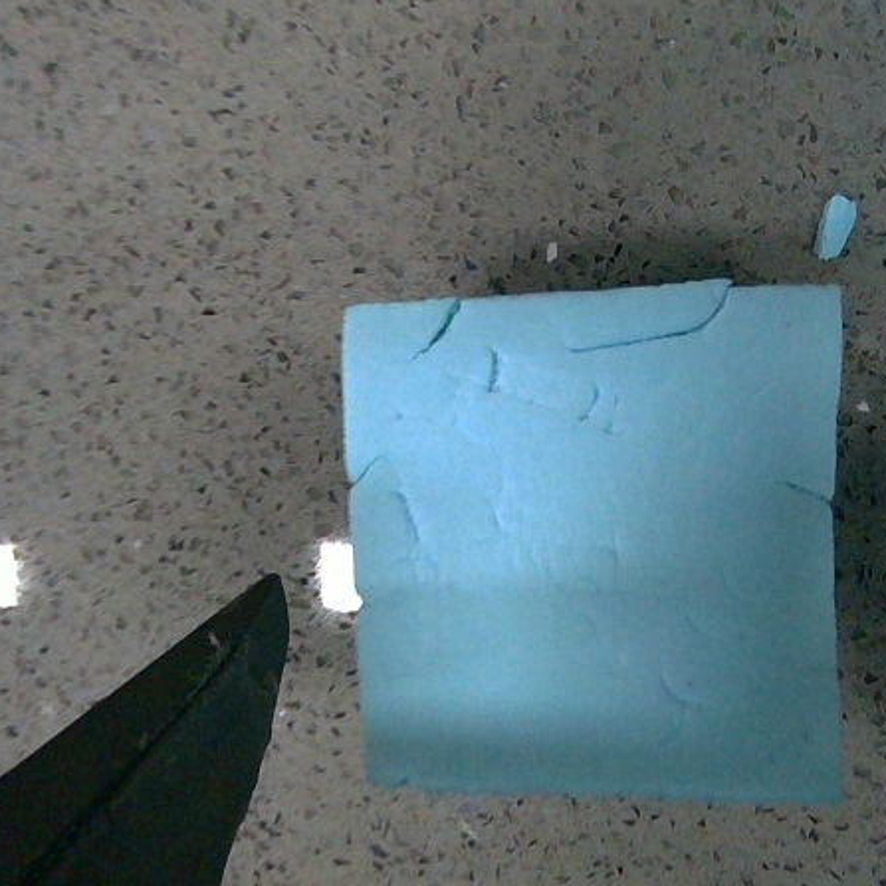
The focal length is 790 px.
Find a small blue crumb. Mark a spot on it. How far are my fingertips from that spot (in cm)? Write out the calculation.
Where the fingertips would meet: pixel (596, 597), depth: about 10.0 cm
Small blue crumb: pixel (837, 226), depth: about 13.3 cm
Forward = object depth - fingertip depth = 13.3 - 10.0 = 3.3 cm
Right of the fingertips: about 4.3 cm
Down from the fingertips: about -5.5 cm
Distance = sqrt(forward^2 + right^2 + down^2) = sqrt(3.3^2 + 4.3^2 + (-5.5)^2) = 7.7 cm
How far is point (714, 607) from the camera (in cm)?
8.7
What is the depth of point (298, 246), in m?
0.145
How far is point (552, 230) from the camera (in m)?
0.139
